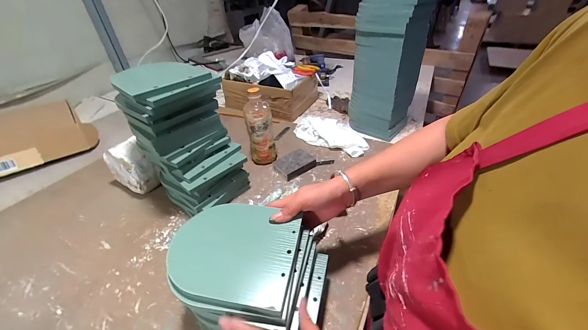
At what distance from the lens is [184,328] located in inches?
14.96

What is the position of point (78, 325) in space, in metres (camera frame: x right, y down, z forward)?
(-0.342, 0.255, 0.394)

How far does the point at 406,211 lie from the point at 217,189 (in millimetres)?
414

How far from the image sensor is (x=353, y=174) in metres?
0.387

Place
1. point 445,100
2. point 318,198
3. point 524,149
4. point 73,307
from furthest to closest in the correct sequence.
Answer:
point 445,100 → point 73,307 → point 318,198 → point 524,149

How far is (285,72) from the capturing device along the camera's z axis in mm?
1010

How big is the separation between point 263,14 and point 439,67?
35.13 inches

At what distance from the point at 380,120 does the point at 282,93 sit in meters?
0.347

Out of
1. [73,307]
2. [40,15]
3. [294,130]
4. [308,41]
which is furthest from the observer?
[308,41]

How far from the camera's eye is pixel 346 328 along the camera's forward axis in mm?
372

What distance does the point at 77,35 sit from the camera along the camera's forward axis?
1162 millimetres

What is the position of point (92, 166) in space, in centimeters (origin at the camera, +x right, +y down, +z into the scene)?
(-59.0, 0.3, 72.9)

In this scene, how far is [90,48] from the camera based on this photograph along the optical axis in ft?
3.963

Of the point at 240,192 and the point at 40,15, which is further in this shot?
the point at 40,15

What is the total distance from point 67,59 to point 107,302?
4.153 feet

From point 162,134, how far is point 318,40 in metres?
1.332

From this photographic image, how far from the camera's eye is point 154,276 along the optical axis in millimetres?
454

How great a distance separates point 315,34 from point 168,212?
1.621m

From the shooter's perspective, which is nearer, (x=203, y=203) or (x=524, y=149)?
(x=524, y=149)

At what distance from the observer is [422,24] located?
63.2 cm

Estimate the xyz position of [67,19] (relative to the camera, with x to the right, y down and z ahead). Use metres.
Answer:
(-1.018, -0.653, 1.117)

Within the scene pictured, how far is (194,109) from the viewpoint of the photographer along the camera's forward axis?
0.500 m

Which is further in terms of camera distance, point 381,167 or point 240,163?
point 240,163
